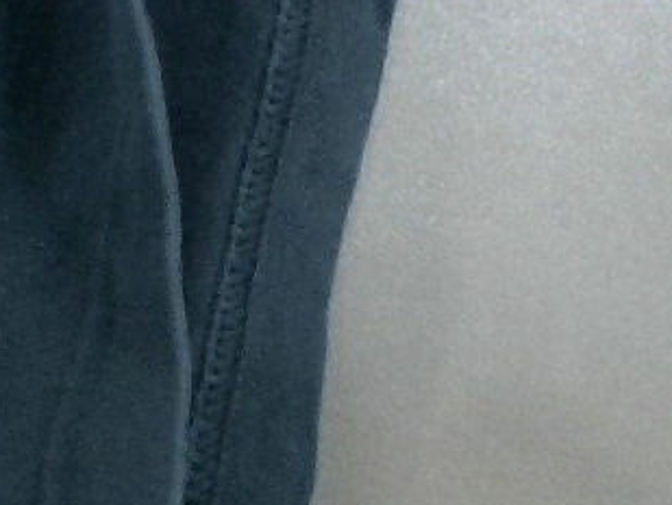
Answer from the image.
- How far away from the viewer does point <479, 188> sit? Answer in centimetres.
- approx. 17.6 cm
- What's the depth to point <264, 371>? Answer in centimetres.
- approx. 15.6 cm
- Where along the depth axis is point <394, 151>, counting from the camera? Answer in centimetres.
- approx. 17.3 cm
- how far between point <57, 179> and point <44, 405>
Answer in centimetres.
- approx. 3.4 cm
